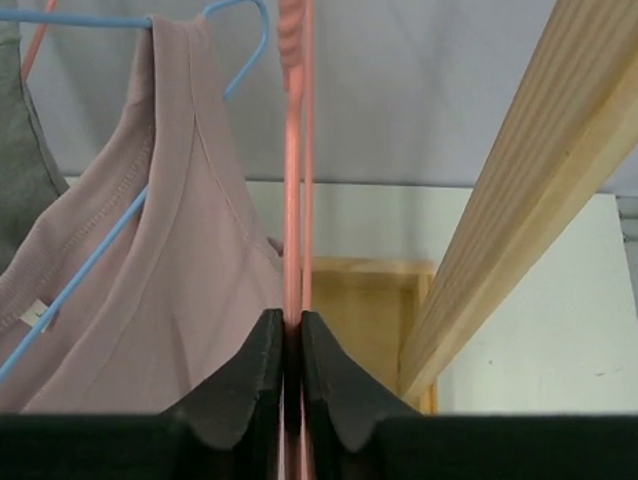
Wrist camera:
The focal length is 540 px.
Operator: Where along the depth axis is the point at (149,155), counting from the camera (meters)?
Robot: Approx. 0.256 m
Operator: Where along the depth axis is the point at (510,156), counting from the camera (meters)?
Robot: Approx. 0.199 m
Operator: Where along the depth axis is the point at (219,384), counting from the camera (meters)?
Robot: Approx. 0.091 m
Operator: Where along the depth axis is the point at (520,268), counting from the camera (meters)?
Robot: Approx. 0.216 m
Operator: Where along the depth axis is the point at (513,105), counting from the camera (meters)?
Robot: Approx. 0.198 m
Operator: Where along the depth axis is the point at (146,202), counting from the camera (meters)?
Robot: Approx. 0.257 m
